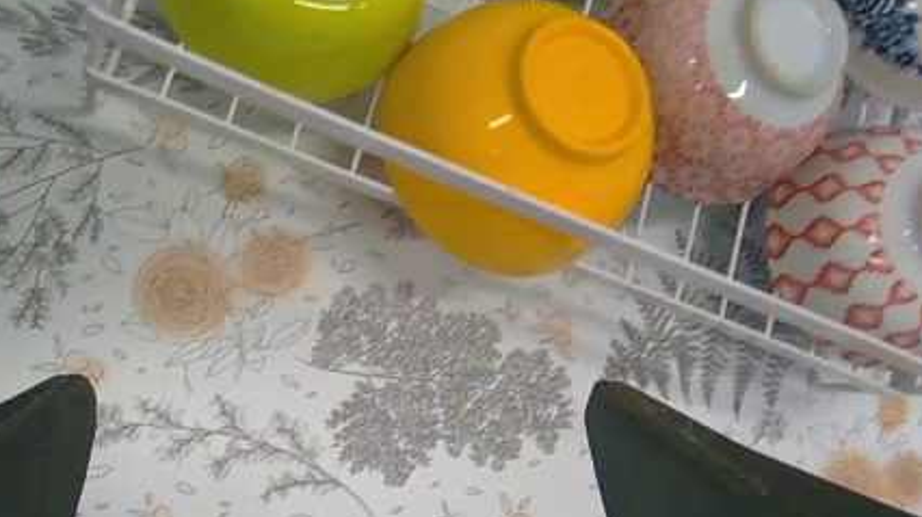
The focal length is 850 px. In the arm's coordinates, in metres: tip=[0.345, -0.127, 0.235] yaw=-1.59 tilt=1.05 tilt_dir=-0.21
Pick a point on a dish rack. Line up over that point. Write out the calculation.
Dish rack: pixel (717, 249)
Going straight down, the gripper lands at: (182, 408)
Error right in the picture ≈ 0.270 m
Error up in the picture ≈ 0.085 m
Picture right, in the arm's axes = (cos(yaw), sin(yaw)) = (cos(-1.59), sin(-1.59)) = (-0.019, -1.000)
Picture up, in the arm's axes = (-sin(yaw), cos(yaw)) = (1.000, -0.019)
Move = error right × picture right + error up × picture up = 0.270 × (-0.019, -1.000) + 0.085 × (1.000, -0.019) = (0.080, -0.272) m
New position = tip + move = (0.345, -0.127) + (0.080, -0.272) = (0.425, -0.399) m
Distance to move = √(0.080² + (-0.272)²) = 0.284 m
Lined up before the move (within 0.02 m)? 0.284 ≥ 0.02, so no
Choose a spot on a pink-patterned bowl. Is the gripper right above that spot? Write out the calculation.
Pink-patterned bowl: pixel (741, 44)
Going straight down, the gripper lands at: (182, 408)
Error right in the picture ≈ 0.198 m
Error up in the picture ≈ 0.144 m
Picture right, in the arm's axes = (cos(yaw), sin(yaw)) = (cos(-1.59), sin(-1.59)) = (-0.019, -1.000)
Picture up, in the arm's axes = (-sin(yaw), cos(yaw)) = (1.000, -0.019)
Move = error right × picture right + error up × picture up = 0.198 × (-0.019, -1.000) + 0.144 × (1.000, -0.019) = (0.140, -0.201) m
New position = tip + move = (0.345, -0.127) + (0.140, -0.201) = (0.485, -0.328) m
Distance to move = √(0.140² + (-0.201)²) = 0.245 m
Lined up (within 0.02 m)? 0.245 ≥ 0.02, so no
